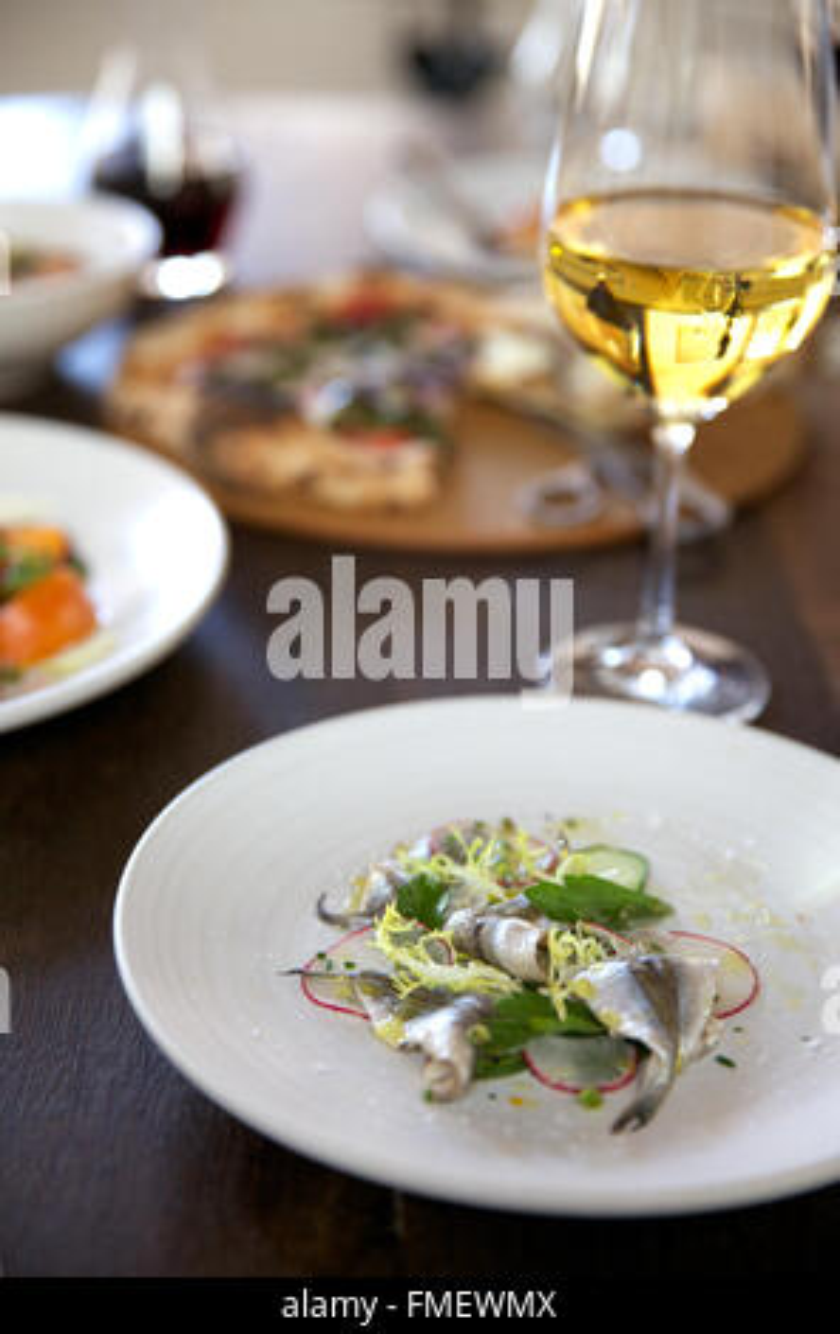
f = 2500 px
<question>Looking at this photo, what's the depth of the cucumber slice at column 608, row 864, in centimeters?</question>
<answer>The cucumber slice at column 608, row 864 sits about 85.2 centimeters away.</answer>
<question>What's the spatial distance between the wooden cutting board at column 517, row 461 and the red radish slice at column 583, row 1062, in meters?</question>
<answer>About 0.485 meters, straight-line.</answer>
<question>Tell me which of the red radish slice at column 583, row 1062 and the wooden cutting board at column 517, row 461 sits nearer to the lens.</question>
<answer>The red radish slice, I think.</answer>
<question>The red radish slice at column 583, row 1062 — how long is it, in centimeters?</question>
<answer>Around 3.4 centimeters, longest side.</answer>
